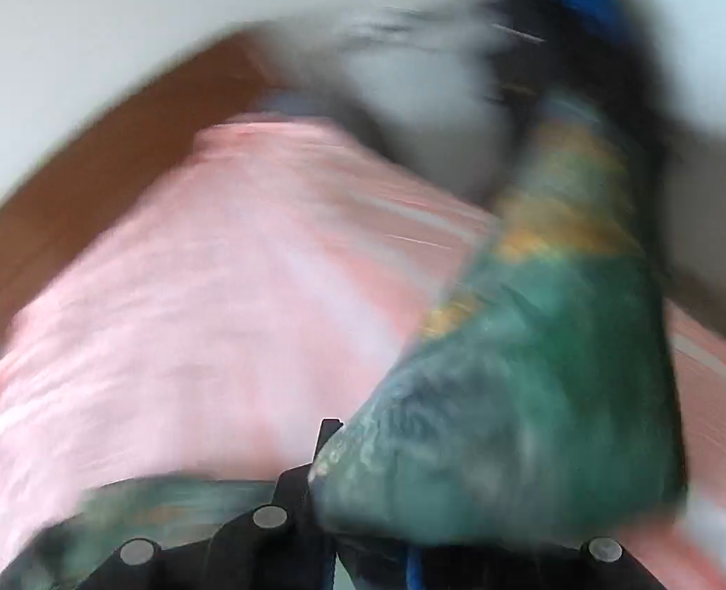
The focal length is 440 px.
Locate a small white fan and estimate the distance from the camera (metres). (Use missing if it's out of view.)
missing

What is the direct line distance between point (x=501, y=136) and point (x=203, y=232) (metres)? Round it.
roughly 1.2 m

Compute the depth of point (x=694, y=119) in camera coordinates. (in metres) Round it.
roughly 1.3 m

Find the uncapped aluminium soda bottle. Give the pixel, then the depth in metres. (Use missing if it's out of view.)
missing

